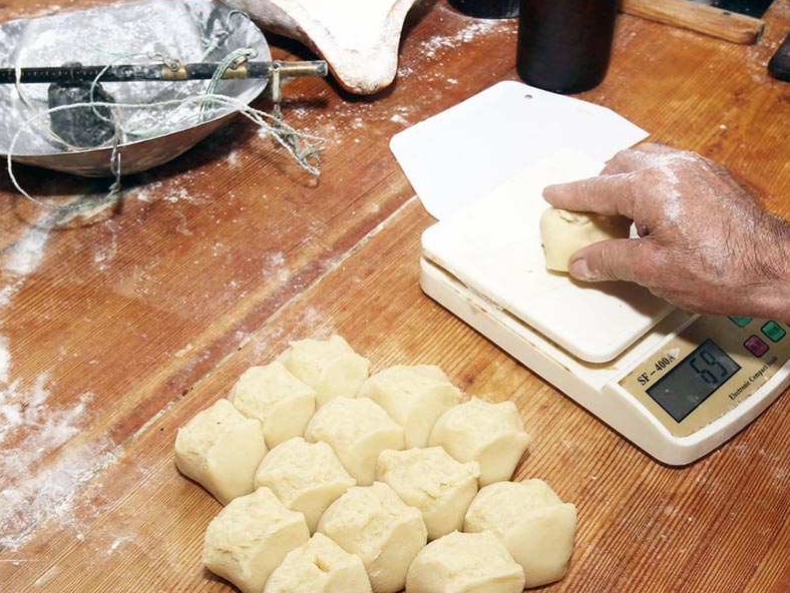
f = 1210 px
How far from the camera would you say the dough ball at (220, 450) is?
69.7 centimetres.
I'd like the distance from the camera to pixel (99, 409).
77.2 centimetres.
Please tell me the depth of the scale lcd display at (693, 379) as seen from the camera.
72.8 centimetres.
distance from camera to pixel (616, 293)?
75.8 centimetres.
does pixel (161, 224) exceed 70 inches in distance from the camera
No.
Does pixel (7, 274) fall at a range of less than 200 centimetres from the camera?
Yes.
